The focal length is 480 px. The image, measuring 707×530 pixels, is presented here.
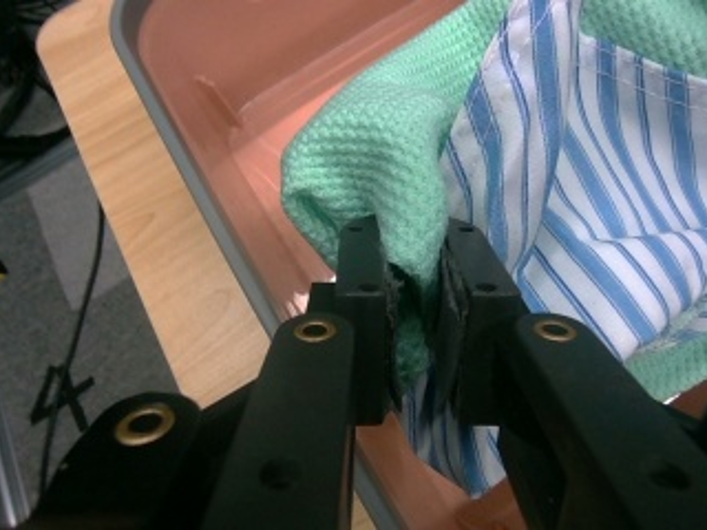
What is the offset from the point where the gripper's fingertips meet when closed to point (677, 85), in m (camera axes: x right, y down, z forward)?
(0.073, -0.051, 0.015)

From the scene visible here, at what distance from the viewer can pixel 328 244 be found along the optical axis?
0.362 feet

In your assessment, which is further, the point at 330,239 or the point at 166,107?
the point at 166,107

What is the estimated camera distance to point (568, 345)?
0.066 metres

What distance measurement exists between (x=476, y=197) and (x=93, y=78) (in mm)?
295

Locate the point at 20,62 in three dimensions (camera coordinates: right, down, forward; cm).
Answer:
(-88.1, -53.7, 130.2)

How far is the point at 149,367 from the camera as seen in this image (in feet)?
3.068

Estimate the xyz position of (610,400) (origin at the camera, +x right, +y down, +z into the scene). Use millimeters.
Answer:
(31, 16, 56)

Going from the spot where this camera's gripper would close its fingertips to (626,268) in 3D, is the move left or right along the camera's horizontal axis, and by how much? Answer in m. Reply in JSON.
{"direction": "right", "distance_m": 0.043}

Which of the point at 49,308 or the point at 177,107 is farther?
the point at 49,308

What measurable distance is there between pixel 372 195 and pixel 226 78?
0.602ft

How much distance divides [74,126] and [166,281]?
0.422ft

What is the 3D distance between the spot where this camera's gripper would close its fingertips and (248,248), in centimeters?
6.1

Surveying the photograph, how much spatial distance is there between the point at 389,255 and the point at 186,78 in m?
0.180

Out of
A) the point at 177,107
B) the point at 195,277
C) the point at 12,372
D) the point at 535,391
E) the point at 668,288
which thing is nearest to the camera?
the point at 535,391

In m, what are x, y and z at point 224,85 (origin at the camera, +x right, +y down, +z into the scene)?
(-0.066, -0.093, 0.249)

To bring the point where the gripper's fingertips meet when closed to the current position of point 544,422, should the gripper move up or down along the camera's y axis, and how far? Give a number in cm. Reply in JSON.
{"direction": "down", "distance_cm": 1.8}

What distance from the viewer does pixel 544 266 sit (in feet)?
0.348

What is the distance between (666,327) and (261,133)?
21.6 cm

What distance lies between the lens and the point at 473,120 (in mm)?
104

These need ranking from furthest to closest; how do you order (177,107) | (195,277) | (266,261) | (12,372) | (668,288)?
1. (12,372)
2. (195,277)
3. (177,107)
4. (266,261)
5. (668,288)

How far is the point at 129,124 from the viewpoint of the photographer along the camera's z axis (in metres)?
0.286

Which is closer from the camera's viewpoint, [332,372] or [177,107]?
[332,372]

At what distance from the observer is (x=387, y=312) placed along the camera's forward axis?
0.083 m

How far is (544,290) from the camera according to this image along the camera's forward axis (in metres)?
0.104

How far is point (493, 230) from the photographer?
10.4cm

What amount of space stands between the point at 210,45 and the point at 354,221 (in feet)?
0.570
